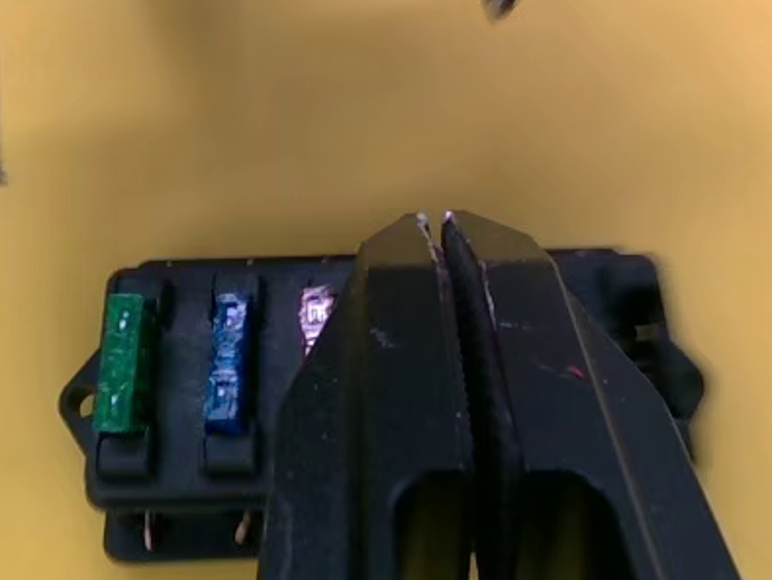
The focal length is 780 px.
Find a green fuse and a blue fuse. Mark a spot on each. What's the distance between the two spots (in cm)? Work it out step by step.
Green fuse: pixel (122, 402), depth ≈ 11.6 cm
Blue fuse: pixel (232, 322), depth ≈ 12.0 cm
Difference in the image plane ≈ 1.9 cm
Depth difference = 12.0 − 11.6 = 0.4 cm
Straight-line distance = √(difference in the image plane² + depth difference²) = √(1.9² + 0.4²) = 1.9 cm
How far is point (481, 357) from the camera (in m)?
0.07
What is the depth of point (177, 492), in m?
0.12
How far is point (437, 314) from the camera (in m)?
0.07
